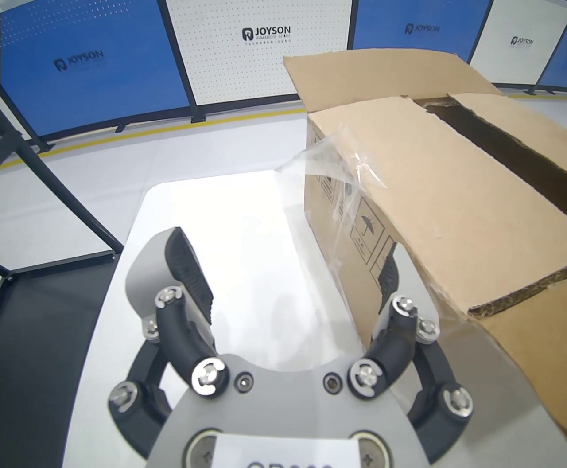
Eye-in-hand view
- What's the length of the vector from the surface at (78, 102) to the surface at (499, 117)?
[A] 255.2 centimeters
[B] 116.8 centimeters
- A
- Pick the nearer of the surface at (417, 61) and the surface at (104, 271).
[A] the surface at (417, 61)
[B] the surface at (104, 271)
- A
- If I'm looking through this camera, how far away is the surface at (499, 117)?
[A] 15.5 centimeters
[B] 31.2 centimeters
[C] 11.0 centimeters
[D] 22.0 centimeters
- D
- distance camera the surface at (78, 102)
[A] 157.1 centimeters
[B] 268.8 centimeters
- A
- From the camera, how far is the surface at (232, 267)?
[A] 45.4 centimeters
[B] 29.8 centimeters
- B
- Give me the direct distance from the surface at (146, 126) to the surface at (293, 131).
[A] 208.0 centimeters
[B] 139.6 centimeters
- B
- I'd like the distance from the camera to the surface at (146, 126).
[A] 191.7 centimeters
[B] 665.1 centimeters
[C] 357.1 centimeters
[D] 1238.8 centimeters
- A
